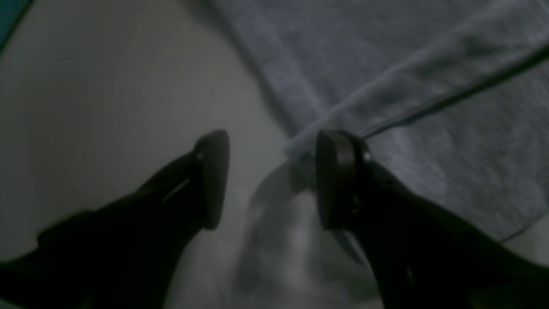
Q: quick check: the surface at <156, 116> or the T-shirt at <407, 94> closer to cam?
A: the T-shirt at <407, 94>
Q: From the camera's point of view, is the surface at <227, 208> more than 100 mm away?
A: yes
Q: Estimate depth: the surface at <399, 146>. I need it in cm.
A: roughly 13 cm
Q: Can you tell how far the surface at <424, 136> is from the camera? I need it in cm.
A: roughly 12 cm
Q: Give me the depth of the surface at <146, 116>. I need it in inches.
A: roughly 7 in
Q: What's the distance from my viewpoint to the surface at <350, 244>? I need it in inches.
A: roughly 5 in
